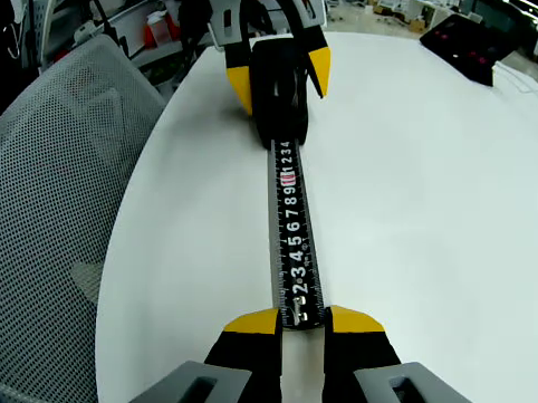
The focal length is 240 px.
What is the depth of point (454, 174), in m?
0.183
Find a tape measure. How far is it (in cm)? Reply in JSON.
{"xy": [297, 272], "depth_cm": 12.9}
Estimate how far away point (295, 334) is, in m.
0.115
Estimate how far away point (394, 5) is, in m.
2.816
